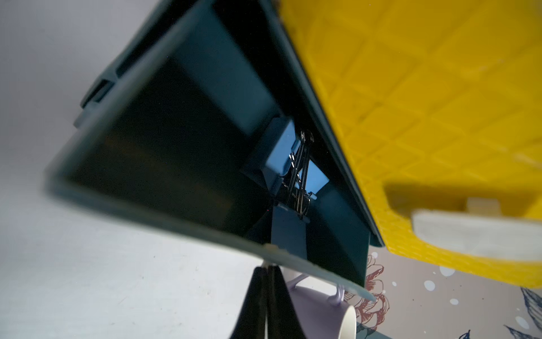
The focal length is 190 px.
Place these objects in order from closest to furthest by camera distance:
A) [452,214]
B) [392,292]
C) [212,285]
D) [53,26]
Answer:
[452,214], [53,26], [212,285], [392,292]

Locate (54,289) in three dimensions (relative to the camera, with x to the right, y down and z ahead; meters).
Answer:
(-0.130, 0.071, 0.116)

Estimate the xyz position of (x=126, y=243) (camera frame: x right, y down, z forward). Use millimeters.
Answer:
(-107, 56, 145)

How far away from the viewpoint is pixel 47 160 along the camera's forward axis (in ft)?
0.371

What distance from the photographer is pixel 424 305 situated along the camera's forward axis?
511mm

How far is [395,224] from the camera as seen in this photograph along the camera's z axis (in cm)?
9.5

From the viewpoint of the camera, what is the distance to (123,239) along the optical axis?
14.3 centimetres

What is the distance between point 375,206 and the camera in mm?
86

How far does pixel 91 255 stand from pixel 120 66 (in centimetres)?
12.3

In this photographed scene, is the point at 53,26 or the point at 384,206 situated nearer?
the point at 384,206

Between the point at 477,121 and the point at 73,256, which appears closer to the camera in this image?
the point at 477,121

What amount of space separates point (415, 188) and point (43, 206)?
189 mm

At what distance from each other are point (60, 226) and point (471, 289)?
78.0cm

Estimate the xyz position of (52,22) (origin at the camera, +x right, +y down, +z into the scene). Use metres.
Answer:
(-0.131, -0.082, 0.115)

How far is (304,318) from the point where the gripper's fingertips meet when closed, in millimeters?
201

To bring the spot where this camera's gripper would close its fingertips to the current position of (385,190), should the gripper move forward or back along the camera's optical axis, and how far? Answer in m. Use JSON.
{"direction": "back", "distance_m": 0.024}

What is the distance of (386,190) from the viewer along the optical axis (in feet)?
0.231

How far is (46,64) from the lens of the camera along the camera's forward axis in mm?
113

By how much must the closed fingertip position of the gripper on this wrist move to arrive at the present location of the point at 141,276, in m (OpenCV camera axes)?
(-0.101, 0.033, 0.057)

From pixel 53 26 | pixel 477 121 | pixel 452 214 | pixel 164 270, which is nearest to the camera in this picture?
pixel 477 121

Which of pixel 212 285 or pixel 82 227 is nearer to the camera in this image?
pixel 82 227

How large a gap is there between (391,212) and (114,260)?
18.2cm

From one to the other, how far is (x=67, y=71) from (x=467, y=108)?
19.1 centimetres

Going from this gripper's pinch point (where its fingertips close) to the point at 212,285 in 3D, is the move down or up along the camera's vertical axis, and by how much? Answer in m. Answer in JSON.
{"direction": "down", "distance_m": 0.070}

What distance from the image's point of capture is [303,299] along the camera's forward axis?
10.25 inches

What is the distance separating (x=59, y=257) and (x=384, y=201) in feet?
0.610

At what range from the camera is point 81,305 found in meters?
0.125
